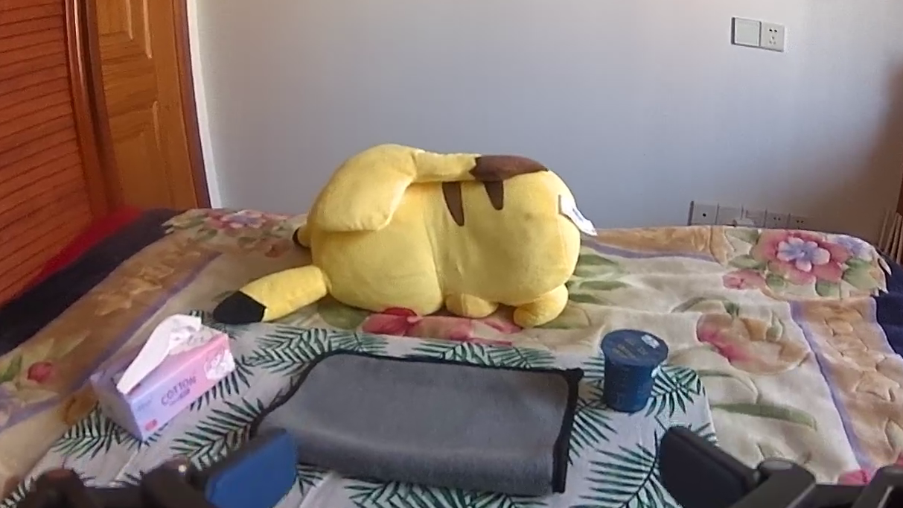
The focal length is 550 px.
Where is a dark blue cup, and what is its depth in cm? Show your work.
Location: (633, 369)
Opposite edges: (634, 330), (634, 412)
Size in the image = 412 - 330 = 82 px
Actual size ≈ 8.3 cm
Distance from the camera = focal length · actual size / size in the image = 550 · 8.3 / 82 = 55.7 cm
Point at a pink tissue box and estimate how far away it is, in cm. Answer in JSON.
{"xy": [168, 384], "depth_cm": 50.3}
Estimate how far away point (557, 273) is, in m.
0.719
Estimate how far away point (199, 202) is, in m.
1.872
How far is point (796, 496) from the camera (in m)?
0.073
